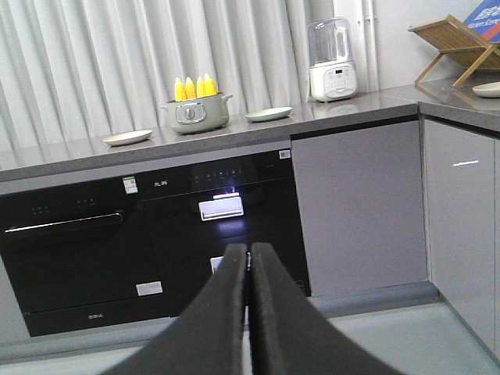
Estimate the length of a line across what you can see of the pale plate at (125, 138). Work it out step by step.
Actual size ≈ 17.5 cm
Edges: (105, 142), (150, 134)
Size in pixels = √((150 − 105)² + (142 − 134)²) = 46 px
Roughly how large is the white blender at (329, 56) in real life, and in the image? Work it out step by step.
Actual size ≈ 36.0 cm
Edges: (324, 20), (335, 99)
Size in pixels = √((335 − 324)² + (99 − 20)²) = 80 px
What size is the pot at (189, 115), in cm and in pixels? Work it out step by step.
Actual size ≈ 24.1 cm
Edges: (168, 119), (227, 109)
Size in pixels = √((227 − 168)² + (119 − 109)²) = 60 px
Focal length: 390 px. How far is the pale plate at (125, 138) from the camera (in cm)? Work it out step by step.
Distance = focal length × actual size / size in pixels = 390 × 17.5 / 46 = 148.4 cm
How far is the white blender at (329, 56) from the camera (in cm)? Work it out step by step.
Distance = focal length × actual size / size in pixels = 390 × 36.0 / 80 = 175.5 cm
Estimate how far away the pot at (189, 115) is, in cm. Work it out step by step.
Distance = focal length × actual size / size in pixels = 390 × 24.1 / 60 = 156.7 cm
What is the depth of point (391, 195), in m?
1.470
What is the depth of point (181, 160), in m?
1.436
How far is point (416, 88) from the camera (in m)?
1.745
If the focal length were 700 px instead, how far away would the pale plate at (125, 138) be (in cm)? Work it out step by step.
Distance = focal length × actual size / size in pixels = 700 × 17.5 / 46 = 266.3 cm
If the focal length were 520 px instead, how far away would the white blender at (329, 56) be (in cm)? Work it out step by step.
Distance = focal length × actual size / size in pixels = 520 × 36.0 / 80 = 234.0 cm
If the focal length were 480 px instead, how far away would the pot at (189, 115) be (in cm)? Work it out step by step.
Distance = focal length × actual size / size in pixels = 480 × 24.1 / 60 = 192.8 cm
